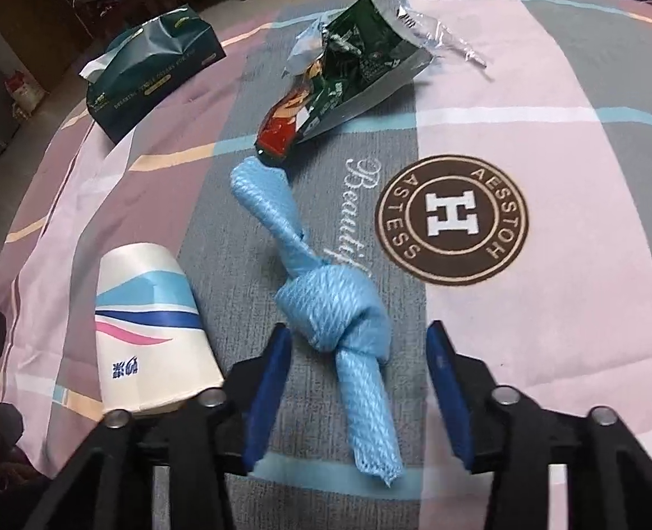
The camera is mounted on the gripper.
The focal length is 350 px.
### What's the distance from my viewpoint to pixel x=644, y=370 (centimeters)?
10.7

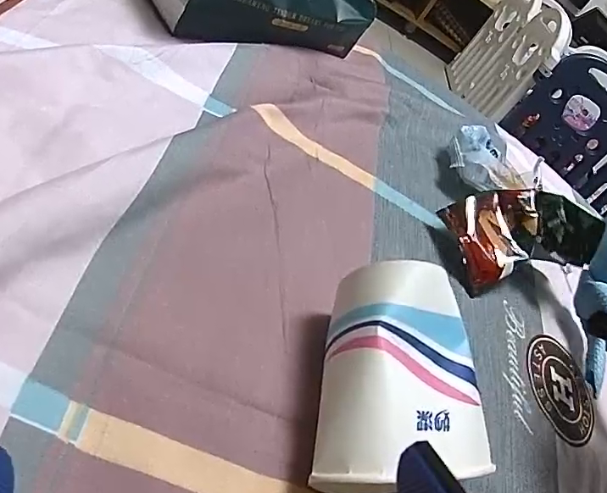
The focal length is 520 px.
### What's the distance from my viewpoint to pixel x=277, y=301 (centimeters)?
22.7

